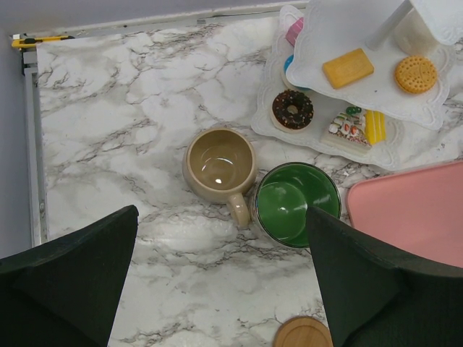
The orange cookie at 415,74 is out of line with the gripper, and to fix that it must be moved in the image to the left.
Relative to the orange cookie at 415,74, the chocolate donut at 291,108 is, in the camera's directions, 0.130 m to the left, 0.016 m down and 0.108 m forward.
To line up with the gripper, the yellow slice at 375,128 should be shifted sideways, as seen in the image, to the left.
